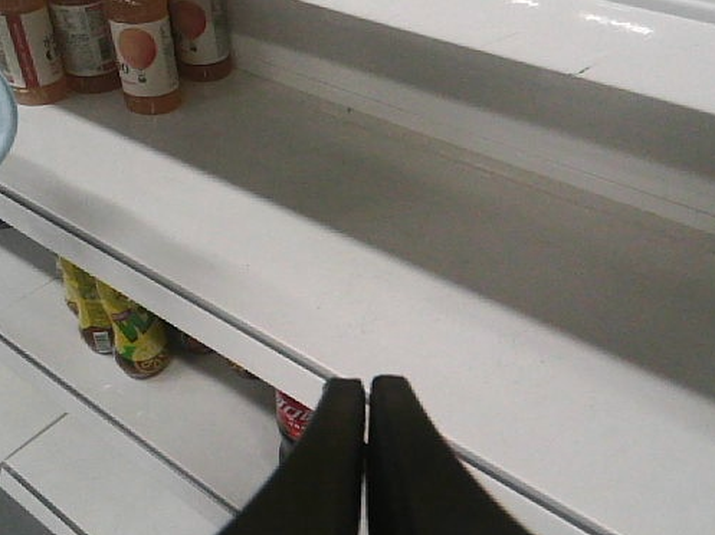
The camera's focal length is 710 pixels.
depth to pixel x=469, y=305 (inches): 22.3
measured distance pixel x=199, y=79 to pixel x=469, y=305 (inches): 18.8
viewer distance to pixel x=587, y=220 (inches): 25.9
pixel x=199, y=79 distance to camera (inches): 33.7
